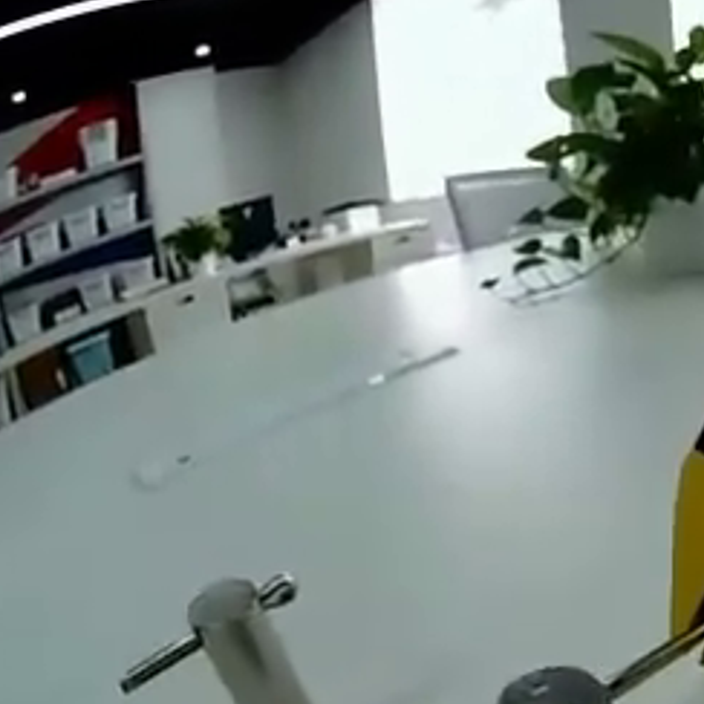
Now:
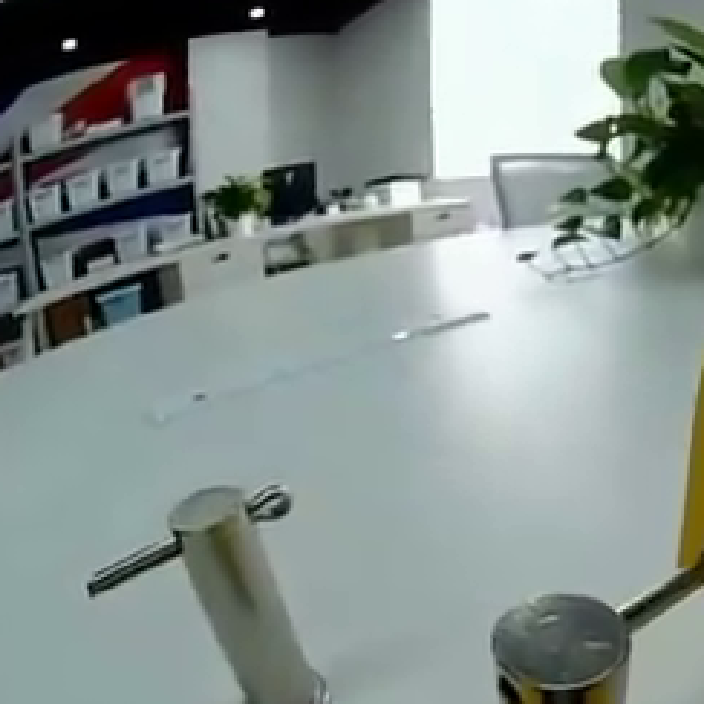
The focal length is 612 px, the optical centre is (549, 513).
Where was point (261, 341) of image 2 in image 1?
[238, 394]
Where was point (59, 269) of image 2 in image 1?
[26, 323]
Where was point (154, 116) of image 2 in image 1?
[108, 163]
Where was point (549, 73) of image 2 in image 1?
[495, 88]
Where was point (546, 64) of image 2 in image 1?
[491, 80]
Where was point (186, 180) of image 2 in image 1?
[144, 224]
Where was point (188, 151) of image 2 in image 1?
[145, 194]
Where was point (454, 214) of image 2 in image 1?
[413, 237]
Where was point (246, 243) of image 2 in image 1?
[210, 283]
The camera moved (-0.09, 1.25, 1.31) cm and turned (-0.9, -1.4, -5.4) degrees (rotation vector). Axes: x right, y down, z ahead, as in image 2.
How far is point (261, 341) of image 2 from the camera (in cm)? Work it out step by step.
Match in image 1: (238, 394)
Lens distortion: too large to triangulate
Depth ~ 50.9 cm
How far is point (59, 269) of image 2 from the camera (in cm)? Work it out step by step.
Match in image 1: (26, 323)
Lens distortion: too large to triangulate
Depth ~ 321.6 cm
